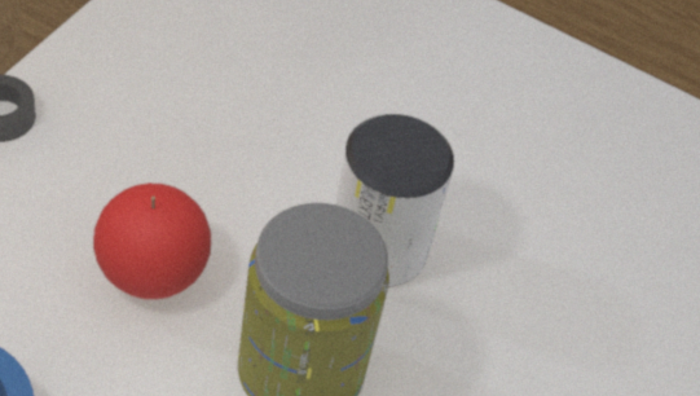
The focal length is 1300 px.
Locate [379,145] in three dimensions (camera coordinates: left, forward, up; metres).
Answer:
(-0.020, 0.867, 0.035)

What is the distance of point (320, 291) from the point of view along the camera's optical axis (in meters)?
0.753

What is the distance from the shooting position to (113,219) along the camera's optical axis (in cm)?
85.5

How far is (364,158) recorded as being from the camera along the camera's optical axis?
2.815ft

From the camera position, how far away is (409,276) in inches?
36.45

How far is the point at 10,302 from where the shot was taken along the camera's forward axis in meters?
0.882

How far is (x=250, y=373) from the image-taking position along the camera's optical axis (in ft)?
2.726

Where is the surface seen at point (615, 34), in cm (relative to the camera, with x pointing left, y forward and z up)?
(-44.6, 219.2, 27.5)

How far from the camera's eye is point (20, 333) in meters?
0.867

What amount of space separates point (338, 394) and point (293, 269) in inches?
4.29

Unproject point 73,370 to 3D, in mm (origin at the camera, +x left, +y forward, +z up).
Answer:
(183, 855, -114)

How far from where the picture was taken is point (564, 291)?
94.9 cm

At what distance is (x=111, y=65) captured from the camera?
1.034 m

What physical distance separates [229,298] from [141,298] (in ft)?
0.214

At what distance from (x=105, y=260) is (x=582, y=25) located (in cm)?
148.7
